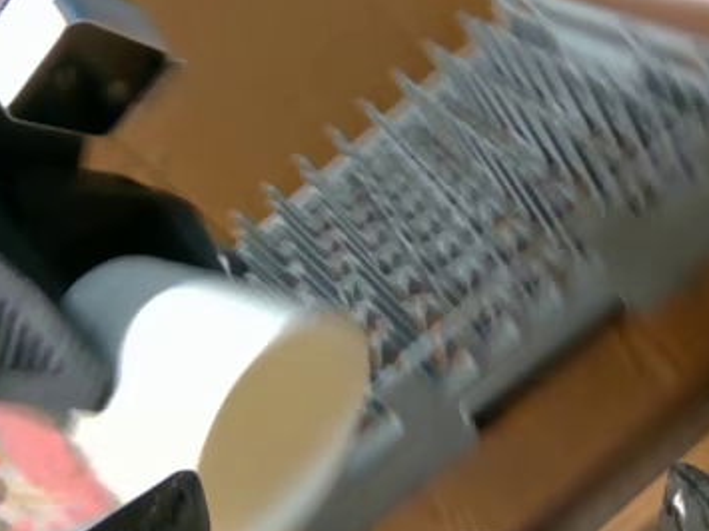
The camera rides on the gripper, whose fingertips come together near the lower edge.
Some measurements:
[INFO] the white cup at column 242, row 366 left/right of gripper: left
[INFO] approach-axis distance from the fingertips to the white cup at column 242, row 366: 0.06m
